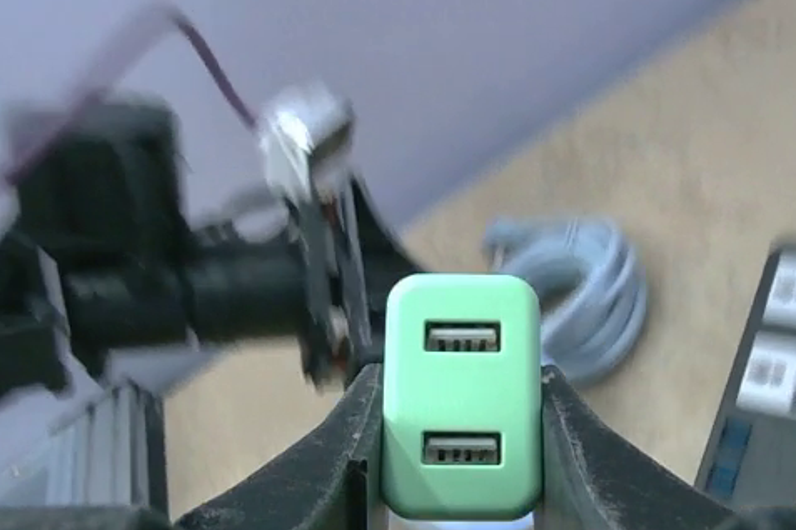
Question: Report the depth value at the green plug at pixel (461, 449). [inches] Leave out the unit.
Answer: 4.5

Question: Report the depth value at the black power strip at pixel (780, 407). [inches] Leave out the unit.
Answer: 13.8

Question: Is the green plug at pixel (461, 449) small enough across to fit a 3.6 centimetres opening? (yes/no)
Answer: Yes.

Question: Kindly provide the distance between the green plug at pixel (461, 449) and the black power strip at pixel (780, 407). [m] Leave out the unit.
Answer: 0.281

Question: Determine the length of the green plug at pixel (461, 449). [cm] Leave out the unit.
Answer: 3.9

